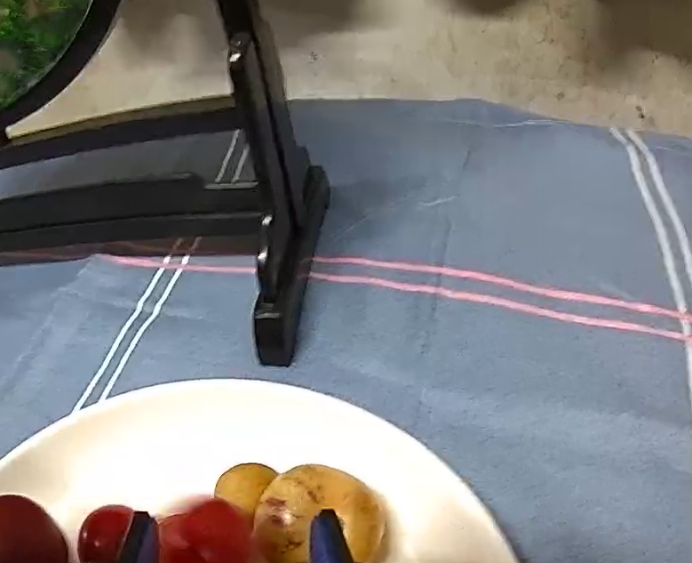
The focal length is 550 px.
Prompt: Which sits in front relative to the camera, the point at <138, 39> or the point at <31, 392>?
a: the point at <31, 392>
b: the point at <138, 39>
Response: a

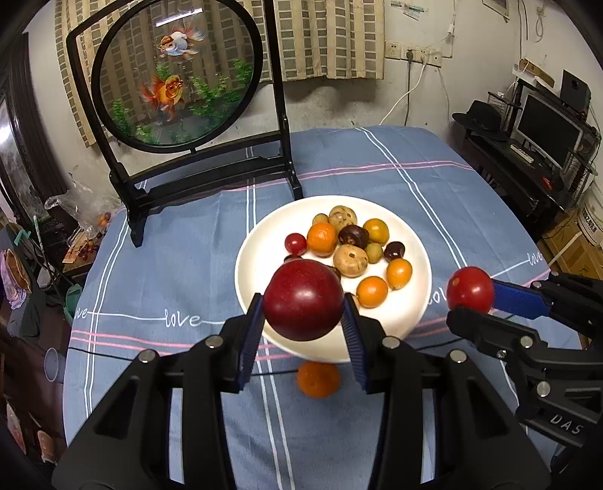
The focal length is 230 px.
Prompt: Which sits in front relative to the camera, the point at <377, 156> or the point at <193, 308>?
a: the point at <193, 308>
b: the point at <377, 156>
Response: a

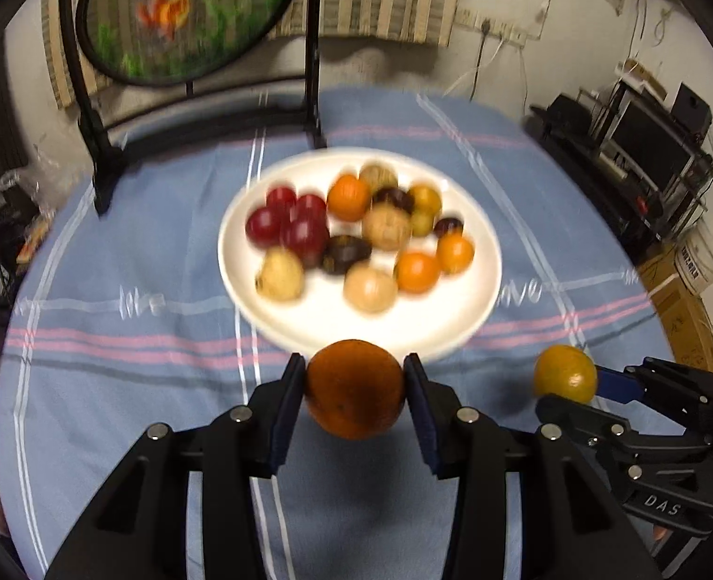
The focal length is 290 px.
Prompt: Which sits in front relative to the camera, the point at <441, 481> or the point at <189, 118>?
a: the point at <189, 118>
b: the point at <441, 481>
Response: b

